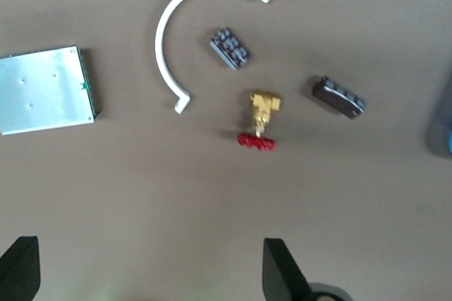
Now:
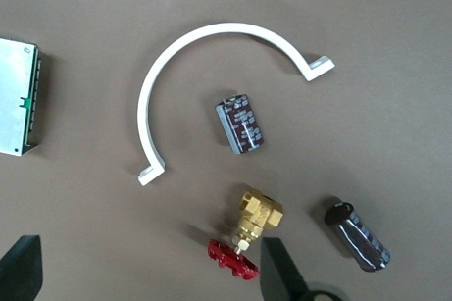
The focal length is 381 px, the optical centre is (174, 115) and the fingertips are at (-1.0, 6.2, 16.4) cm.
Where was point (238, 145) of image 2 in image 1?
[233, 64]
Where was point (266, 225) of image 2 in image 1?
[271, 110]
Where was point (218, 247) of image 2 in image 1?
[244, 137]
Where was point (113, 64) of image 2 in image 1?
[130, 39]
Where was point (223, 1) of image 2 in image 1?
out of view
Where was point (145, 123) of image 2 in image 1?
[166, 71]
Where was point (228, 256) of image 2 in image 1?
[252, 139]
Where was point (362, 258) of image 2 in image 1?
[344, 110]
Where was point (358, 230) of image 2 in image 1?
[335, 92]
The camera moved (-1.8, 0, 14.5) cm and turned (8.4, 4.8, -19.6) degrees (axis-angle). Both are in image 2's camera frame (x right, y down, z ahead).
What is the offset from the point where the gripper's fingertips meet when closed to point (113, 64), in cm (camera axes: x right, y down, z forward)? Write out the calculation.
In image 1: (130, 39)
Lens distortion: small
Corrected for the turn = (130, 39) rotated by (-8.4, -4.8, 19.6) degrees = (118, 79)
Shift in y = 79 - 64 = 15 px
Pixels from centre = 79 - 115 = -36 px
Depth = (focal length * move down - pixels from centre * move ahead) / shift = (381 * 0 - (-36) * 14.5) / 15 = (0 - (-522)) / 15 = 522 / 15 = 34.8 cm
Right of the camera = (x - centre x) * depth / focal length = (113 - 174) * 34.8 / 381 = -5.6 cm
Down from the camera = (y - centre y) * depth / focal length = (64 - 115) * 34.8 / 381 = -4.7 cm
Offset = (right, down, depth) - fingertips = (-5.6, -4.7, 34.8) - (-1.0, 6.2, 16.4) = (-4.6, -10.9, 18.4) cm
Is that point where the fingertips would close? no
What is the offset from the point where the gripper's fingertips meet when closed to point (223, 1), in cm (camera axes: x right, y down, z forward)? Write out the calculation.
In image 1: out of view, so can't triangulate
Estimated depth: about 33.7 cm
Right of the camera = (x - centre x) * depth / focal length = (223 - 174) * 33.7 / 381 = 4.3 cm
Down from the camera = (y - centre y) * depth / focal length = (1 - 115) * 33.7 / 381 = -10.1 cm
Offset = (right, down, depth) - fingertips = (4.3, -10.1, 33.7) - (-1.0, 6.2, 16.4) = (5.3, -16.3, 17.3) cm
Is that point where the fingertips would close? no
